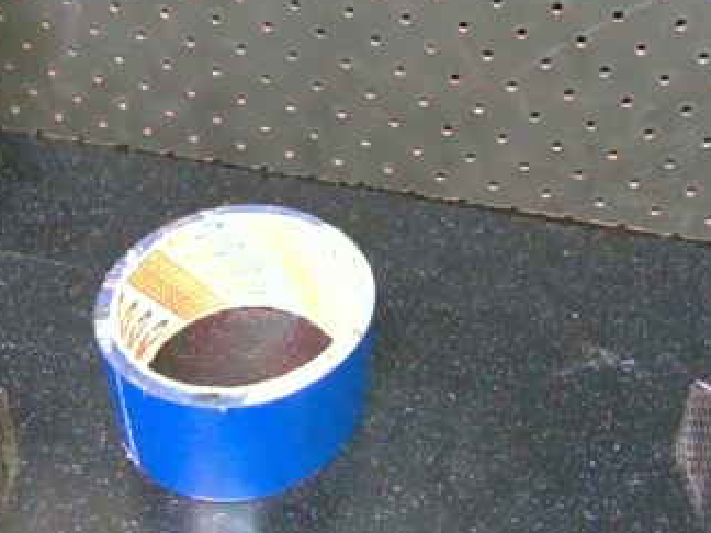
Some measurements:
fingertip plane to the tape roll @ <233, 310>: 6.1 in
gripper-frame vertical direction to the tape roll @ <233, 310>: down
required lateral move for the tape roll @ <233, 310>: left
